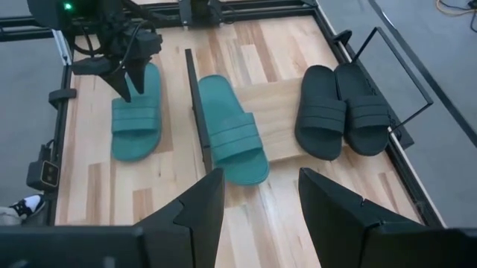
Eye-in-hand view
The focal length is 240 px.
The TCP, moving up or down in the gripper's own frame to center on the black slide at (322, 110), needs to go 7.3 centimetres down.
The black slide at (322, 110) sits 42.6 centimetres from the gripper's fingertips.
